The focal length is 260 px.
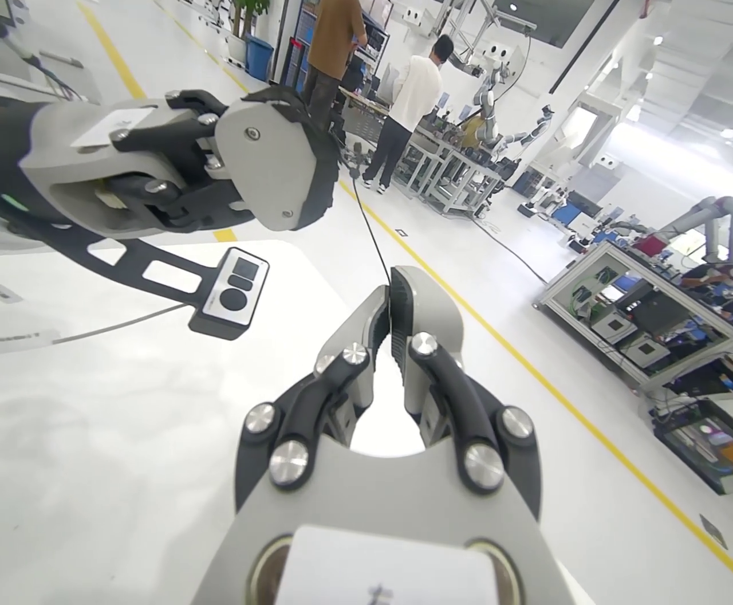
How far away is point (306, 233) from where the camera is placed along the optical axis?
73.27 inches

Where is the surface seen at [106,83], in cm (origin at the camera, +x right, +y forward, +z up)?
(-221.4, 199.1, 156.8)

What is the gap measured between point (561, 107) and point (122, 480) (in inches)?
255.76

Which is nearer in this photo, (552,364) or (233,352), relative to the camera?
(233,352)

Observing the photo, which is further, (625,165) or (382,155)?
(625,165)

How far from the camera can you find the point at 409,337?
91 millimetres

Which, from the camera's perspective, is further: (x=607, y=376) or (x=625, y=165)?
(x=625, y=165)

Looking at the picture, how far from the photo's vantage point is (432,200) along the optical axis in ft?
13.069

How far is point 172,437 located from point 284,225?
0.286 m

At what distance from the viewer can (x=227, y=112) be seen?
0.101 meters

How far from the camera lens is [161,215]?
0.373ft

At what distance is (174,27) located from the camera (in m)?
3.962

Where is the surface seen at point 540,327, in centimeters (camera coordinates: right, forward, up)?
(152.9, 256.4, -45.3)

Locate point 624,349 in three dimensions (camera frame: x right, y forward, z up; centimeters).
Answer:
(229.4, 248.6, -64.9)

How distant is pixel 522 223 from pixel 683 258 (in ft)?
9.373

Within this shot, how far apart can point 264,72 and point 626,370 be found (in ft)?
20.585

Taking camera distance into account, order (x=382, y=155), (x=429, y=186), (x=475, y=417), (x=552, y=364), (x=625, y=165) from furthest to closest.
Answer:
(x=625, y=165) → (x=429, y=186) → (x=382, y=155) → (x=552, y=364) → (x=475, y=417)

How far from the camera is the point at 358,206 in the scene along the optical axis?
2.658 metres

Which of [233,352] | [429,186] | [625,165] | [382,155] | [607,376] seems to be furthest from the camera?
[625,165]

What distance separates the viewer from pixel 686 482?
1.816m

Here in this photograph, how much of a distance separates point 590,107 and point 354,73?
441.0 cm

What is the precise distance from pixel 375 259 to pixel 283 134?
1.963 metres

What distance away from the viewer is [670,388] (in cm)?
235.2
